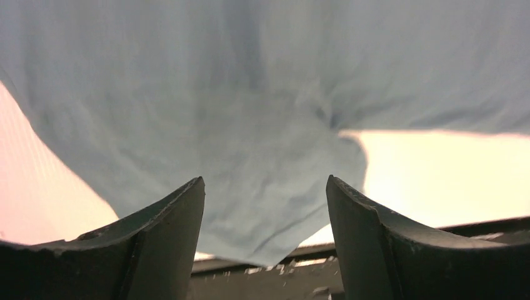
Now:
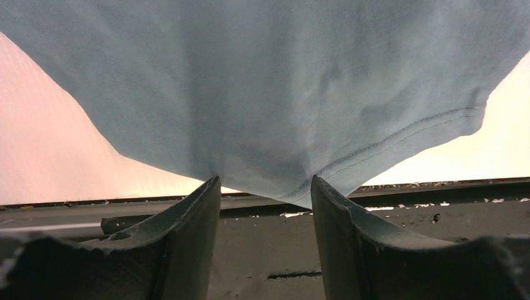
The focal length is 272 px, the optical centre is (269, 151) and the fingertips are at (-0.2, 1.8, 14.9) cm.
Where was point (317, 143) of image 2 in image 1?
[264, 221]
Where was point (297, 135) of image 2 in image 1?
[250, 217]
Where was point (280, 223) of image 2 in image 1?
[245, 279]
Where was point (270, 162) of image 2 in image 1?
[234, 235]
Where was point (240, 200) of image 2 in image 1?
[216, 263]
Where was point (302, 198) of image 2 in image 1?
[257, 259]
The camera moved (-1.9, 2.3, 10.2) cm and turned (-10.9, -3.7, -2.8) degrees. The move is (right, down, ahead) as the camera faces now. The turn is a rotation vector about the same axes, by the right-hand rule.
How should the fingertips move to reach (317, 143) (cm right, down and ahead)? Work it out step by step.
In image 1: (264, 221)
Lens distortion: small
Corrected for the turn = (264, 221) rotated by (10.9, 3.7, 2.8) degrees = (279, 168)
Disparity in x = 279 - 317 = -38 px
Pixels from centre = 279 - 269 = 10 px
Depth = (focal length * move right - pixels from centre * move ahead) / disparity = (272 * (-1.9) - 10 * 10.2) / (-38) = (-516.8 - 102) / (-38) = -618.8 / (-38) = 16.3 cm
Right of the camera = (x - centre x) * depth / focal length = (317 - 269) * 16.3 / 272 = 2.9 cm
Down from the camera = (y - centre y) * depth / focal length = (143 - 151) * 16.3 / 272 = -0.5 cm
From the fingertips = (right, down, depth) - fingertips = (2.9, -0.5, 16.3) - (-0.2, 1.8, 14.9) = (3.1, -2.3, 1.4) cm
Between the fingers? no
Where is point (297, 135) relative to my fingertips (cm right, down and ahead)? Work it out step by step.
In image 1: (250, 217)
Lens distortion: small
Corrected for the turn = (250, 217) rotated by (10.9, 3.7, 2.8) degrees = (266, 163)
Disparity in x = 266 - 297 = -31 px
Pixels from centre = 266 - 269 = -3 px
Depth = (focal length * move right - pixels from centre * move ahead) / disparity = (272 * (-1.9) - (-3) * 10.2) / (-31) = (-516.8 - (-30.6)) / (-31) = -486.2 / (-31) = 15.7 cm
Right of the camera = (x - centre x) * depth / focal length = (297 - 269) * 15.7 / 272 = 1.6 cm
Down from the camera = (y - centre y) * depth / focal length = (135 - 151) * 15.7 / 272 = -0.9 cm
From the fingertips = (right, down, depth) - fingertips = (1.6, -0.9, 15.7) - (-0.2, 1.8, 14.9) = (1.8, -2.7, 0.8) cm
Between the fingers? no
